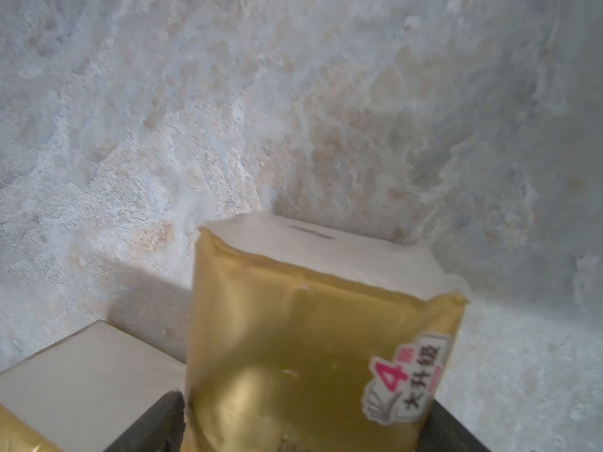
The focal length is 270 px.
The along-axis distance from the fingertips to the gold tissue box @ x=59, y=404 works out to one inch.
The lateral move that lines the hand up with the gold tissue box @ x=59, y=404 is five inches to the left.
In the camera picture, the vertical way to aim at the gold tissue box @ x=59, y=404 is down.
